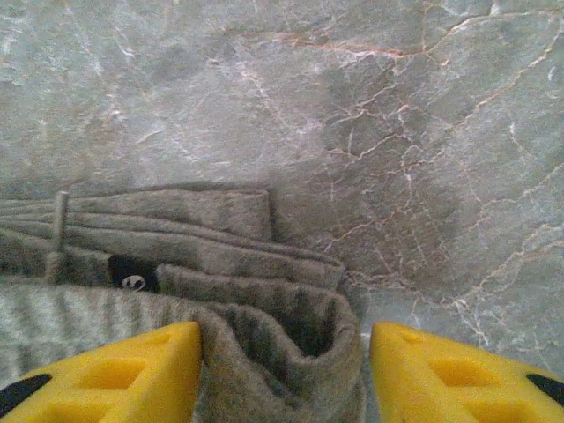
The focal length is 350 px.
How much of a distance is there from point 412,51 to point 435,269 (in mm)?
61

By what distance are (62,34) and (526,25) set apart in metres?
0.130

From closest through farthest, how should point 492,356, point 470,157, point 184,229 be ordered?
point 492,356
point 470,157
point 184,229

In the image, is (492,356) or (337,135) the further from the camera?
(337,135)

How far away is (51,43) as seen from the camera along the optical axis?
0.109 metres

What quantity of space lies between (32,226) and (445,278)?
14.3cm

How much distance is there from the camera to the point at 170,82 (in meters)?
0.104

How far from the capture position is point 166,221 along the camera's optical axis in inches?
4.50

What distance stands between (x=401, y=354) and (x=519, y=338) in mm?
55

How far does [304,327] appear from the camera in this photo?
104mm

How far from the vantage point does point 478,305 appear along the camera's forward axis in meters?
0.102

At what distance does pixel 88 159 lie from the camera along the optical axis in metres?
0.119

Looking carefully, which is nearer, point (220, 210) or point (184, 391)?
point (184, 391)

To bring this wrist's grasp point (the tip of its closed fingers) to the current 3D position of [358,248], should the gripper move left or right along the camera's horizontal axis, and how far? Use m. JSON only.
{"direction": "right", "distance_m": 0.022}

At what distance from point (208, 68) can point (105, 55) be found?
0.114ft

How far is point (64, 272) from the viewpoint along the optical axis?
4.68 inches

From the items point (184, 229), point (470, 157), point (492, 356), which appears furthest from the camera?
point (184, 229)

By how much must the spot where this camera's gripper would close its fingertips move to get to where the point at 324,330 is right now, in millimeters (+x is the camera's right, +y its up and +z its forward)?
(11, -1, 9)

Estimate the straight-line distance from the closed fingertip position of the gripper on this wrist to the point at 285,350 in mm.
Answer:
5

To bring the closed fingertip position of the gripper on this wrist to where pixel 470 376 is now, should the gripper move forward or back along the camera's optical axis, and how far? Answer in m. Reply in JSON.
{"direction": "back", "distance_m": 0.022}

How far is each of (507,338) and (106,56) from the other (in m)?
0.150

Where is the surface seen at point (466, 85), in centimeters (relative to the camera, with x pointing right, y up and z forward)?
(4.6, 3.1, 8.6)

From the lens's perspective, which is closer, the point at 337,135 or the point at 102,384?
the point at 102,384

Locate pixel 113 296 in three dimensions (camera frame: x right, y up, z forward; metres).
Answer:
(-0.051, -0.026, 0.102)

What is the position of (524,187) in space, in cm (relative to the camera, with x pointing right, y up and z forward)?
(6.3, 0.6, 9.0)

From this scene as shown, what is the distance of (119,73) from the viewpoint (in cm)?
10.7

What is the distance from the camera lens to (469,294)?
0.102 meters
